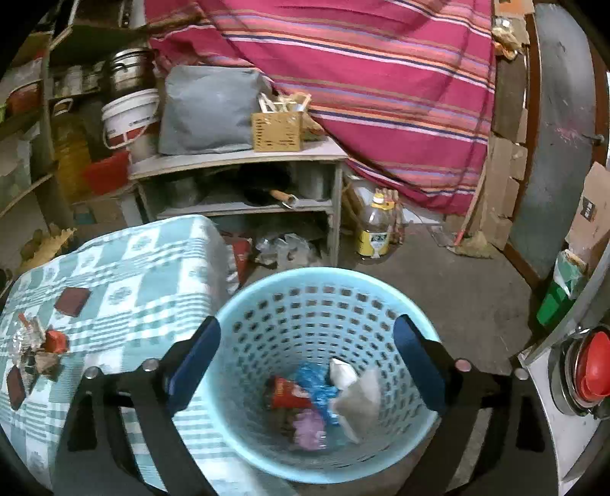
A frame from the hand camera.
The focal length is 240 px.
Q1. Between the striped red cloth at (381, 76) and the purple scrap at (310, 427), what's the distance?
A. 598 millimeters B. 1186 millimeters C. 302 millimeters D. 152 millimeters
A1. B. 1186 millimeters

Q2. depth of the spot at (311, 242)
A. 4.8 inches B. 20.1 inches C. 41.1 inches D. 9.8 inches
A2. C. 41.1 inches

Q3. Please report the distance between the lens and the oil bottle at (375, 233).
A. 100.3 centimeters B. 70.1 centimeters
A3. A. 100.3 centimeters

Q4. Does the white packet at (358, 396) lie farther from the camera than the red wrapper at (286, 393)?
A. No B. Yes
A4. A. No

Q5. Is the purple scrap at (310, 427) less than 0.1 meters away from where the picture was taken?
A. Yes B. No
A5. B. No

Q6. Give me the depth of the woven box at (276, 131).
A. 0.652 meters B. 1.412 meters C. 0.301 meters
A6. A. 0.652 meters

